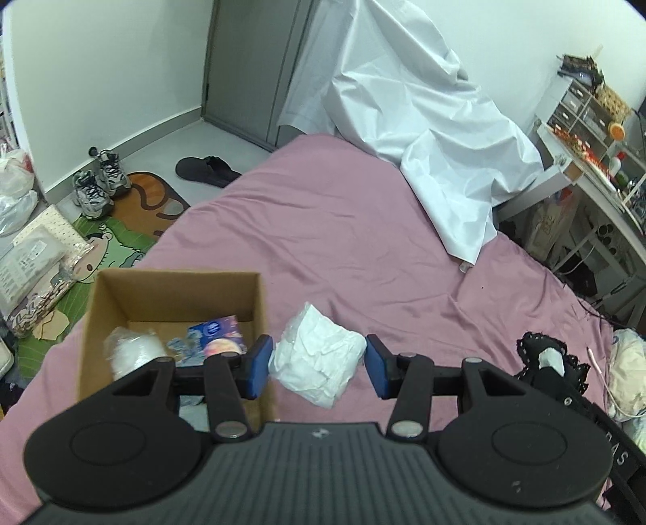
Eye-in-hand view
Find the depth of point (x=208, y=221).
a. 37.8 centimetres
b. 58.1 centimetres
a. 37.8 centimetres
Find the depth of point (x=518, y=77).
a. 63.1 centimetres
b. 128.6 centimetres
a. 63.1 centimetres
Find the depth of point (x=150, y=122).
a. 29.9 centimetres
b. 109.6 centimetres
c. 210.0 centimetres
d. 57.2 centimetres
b. 109.6 centimetres
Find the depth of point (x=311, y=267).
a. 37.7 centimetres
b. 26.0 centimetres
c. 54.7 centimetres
a. 37.7 centimetres
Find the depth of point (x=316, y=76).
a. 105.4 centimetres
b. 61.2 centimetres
b. 61.2 centimetres
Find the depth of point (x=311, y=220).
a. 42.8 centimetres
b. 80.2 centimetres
a. 42.8 centimetres
